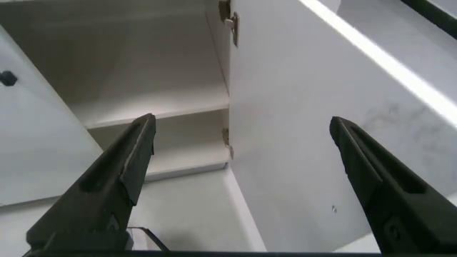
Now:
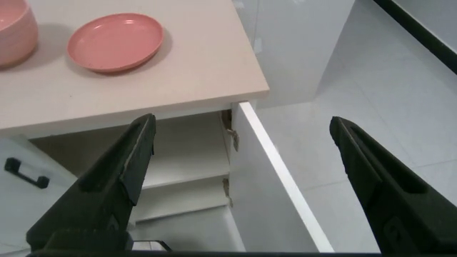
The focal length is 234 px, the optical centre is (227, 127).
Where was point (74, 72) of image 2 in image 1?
out of view
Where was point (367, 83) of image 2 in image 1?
hidden
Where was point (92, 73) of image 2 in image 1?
out of view
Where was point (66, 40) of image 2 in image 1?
out of view
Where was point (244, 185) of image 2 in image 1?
[246, 99]
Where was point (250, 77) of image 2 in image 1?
out of view
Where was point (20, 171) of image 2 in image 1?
out of view
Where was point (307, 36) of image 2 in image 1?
out of view
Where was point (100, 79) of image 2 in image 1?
out of view
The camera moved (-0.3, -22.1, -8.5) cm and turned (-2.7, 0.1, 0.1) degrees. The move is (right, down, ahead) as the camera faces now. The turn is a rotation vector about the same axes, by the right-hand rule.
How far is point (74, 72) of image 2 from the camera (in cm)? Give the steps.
Match in image 1: out of view, so can't triangulate
Depth by eye ≈ 39.7 cm
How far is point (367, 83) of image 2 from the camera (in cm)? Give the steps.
Match in image 1: hidden, so can't triangulate
Depth by eye ≈ 145.0 cm
